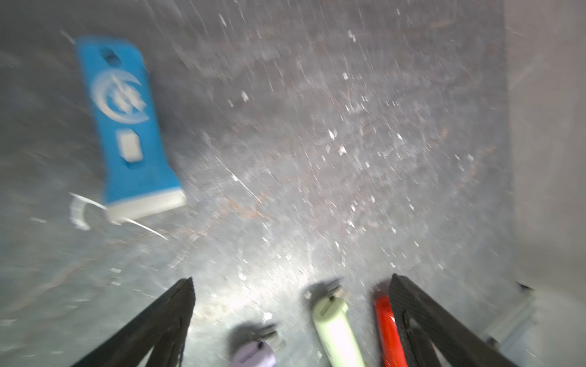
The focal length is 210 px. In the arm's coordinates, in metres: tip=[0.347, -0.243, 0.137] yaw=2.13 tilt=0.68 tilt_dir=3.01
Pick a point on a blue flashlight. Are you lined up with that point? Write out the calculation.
Blue flashlight: pixel (127, 127)
Going straight down, the gripper lands at: (236, 235)
Error right in the image ≈ -0.080 m
Error up in the image ≈ 0.083 m
Image right, in the arm's axes = (cos(yaw), sin(yaw)) = (cos(2.13), sin(2.13)) = (-0.531, 0.848)
Image up, in the arm's axes = (-sin(yaw), cos(yaw)) = (-0.848, -0.531)
Move = error right × image right + error up × image up = -0.080 × (-0.531, 0.848) + 0.083 × (-0.848, -0.531) = (-0.028, -0.112) m
Goal = tip + move = (0.347, -0.243) + (-0.028, -0.112) = (0.319, -0.355) m
Length of the move = √((-0.028)² + (-0.112)²) = 0.115 m
Lined up (within 0.02 m)? 0.115 ≥ 0.02, so no
